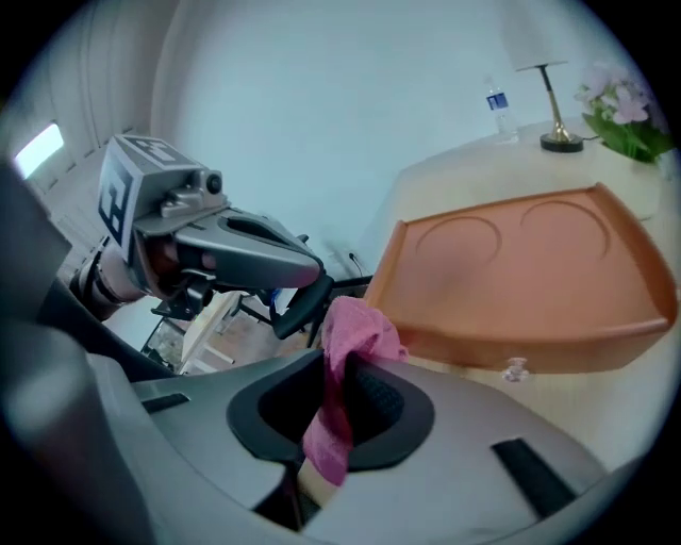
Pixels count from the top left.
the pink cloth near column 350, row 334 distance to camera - 87 mm
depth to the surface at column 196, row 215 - 98 mm
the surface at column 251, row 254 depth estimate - 95 mm
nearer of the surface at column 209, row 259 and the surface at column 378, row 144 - The surface at column 209, row 259
